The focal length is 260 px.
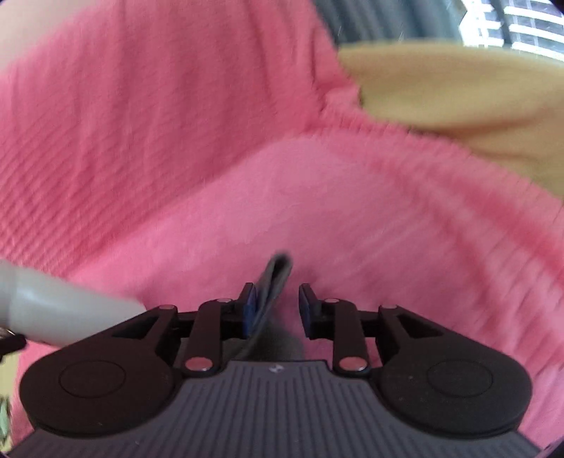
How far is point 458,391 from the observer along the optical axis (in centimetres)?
4.1

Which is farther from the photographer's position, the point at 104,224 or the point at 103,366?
the point at 104,224

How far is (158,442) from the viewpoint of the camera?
31 millimetres

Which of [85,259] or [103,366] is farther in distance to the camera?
[85,259]

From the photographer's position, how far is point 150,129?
283mm

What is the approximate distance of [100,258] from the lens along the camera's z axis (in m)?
0.327

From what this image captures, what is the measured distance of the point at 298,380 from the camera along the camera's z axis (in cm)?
5.2

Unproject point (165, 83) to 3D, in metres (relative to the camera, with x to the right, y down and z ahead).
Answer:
(-0.148, -0.187, 0.264)

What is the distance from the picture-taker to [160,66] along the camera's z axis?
0.832ft

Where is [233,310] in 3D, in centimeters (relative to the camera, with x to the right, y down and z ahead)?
(-2.0, 2.9, 9.6)

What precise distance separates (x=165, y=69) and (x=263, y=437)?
1.172ft

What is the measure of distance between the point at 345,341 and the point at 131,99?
340 mm

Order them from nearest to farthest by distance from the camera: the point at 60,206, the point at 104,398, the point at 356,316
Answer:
the point at 104,398 → the point at 356,316 → the point at 60,206

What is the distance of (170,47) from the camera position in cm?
25.0

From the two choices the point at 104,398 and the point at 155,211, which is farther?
the point at 155,211

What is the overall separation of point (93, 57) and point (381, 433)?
0.402m

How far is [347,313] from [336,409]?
0.049 meters

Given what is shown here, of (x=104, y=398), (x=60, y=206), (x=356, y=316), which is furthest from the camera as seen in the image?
(x=60, y=206)

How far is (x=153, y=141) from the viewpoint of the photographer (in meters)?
0.292

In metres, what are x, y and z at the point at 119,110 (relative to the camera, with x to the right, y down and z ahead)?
(-0.205, -0.153, 0.253)

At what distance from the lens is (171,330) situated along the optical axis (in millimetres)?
77

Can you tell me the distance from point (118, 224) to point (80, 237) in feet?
0.231

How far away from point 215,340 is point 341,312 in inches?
1.78
